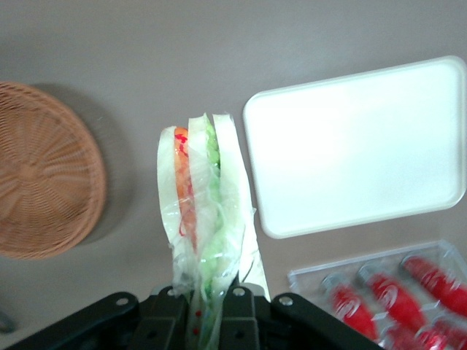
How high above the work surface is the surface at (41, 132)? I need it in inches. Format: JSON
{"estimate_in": 0.6}
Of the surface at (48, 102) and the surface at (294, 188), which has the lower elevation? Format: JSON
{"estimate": "surface at (294, 188)"}
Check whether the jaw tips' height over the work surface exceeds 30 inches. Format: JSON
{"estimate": false}
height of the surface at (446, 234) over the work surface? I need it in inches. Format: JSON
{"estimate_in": 0.0}
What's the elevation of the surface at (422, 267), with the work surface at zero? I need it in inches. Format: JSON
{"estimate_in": 1.4}
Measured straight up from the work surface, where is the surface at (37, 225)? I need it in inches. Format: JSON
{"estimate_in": 0.6}
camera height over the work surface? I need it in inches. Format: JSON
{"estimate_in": 19.9}
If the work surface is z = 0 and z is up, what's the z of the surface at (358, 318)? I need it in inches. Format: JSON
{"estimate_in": 3.9}
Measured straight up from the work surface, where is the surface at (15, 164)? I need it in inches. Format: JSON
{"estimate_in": 0.6}
